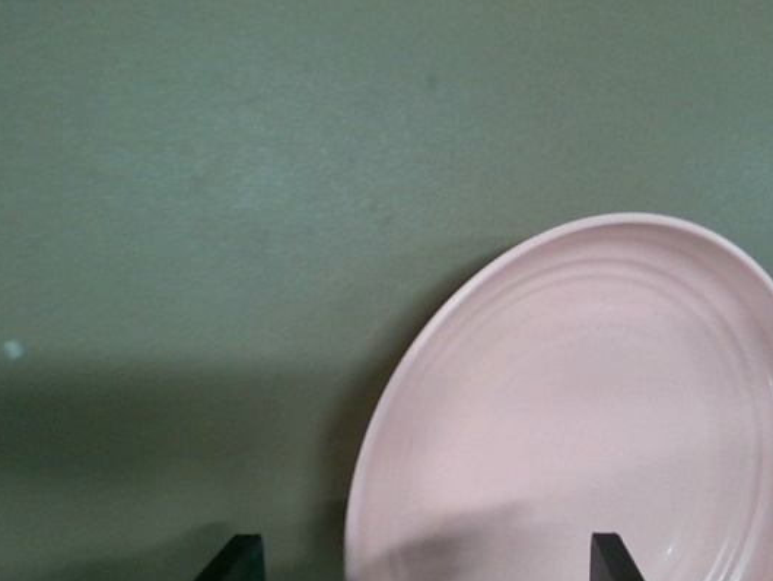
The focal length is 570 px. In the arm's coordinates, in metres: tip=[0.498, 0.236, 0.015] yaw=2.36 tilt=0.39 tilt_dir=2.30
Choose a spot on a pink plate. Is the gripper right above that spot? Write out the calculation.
Pink plate: pixel (616, 378)
Spot straight below the gripper: (408, 520)
Offset right in the image ≈ 0.085 m
Offset up in the image ≈ 0.038 m
Image right, in the arm's axes = (cos(yaw), sin(yaw)) = (cos(2.36), sin(2.36)) = (-0.710, 0.704)
Image up, in the arm's axes = (-sin(yaw), cos(yaw)) = (-0.704, -0.710)
Move = offset right * image right + offset up * image up = 0.085 * (-0.710, 0.704) + 0.038 * (-0.704, -0.710) = (-0.087, 0.033) m
New position = tip + move = (0.498, 0.236) + (-0.087, 0.033) = (0.411, 0.269) m
Distance to move = sqrt((-0.087)^2 + 0.033^2) = 0.093 m
Lined up (within 0.02 m)? 0.093 >= 0.02, so no
